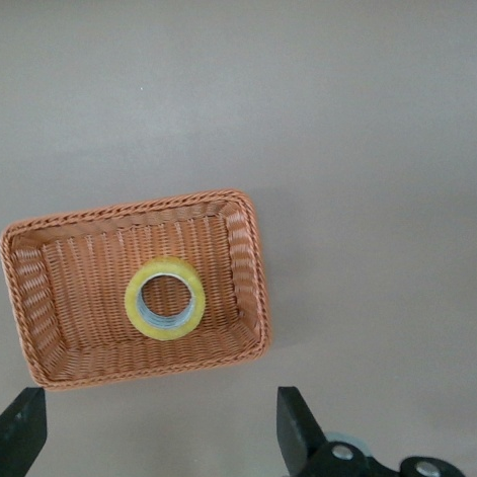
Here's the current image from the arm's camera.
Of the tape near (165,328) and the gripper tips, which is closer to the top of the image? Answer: the tape near (165,328)
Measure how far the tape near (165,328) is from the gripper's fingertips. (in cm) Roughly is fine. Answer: ~39 cm
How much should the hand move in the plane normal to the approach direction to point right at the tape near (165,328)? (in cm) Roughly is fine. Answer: left 2 cm and down 8 cm
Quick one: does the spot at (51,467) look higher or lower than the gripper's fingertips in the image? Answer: lower
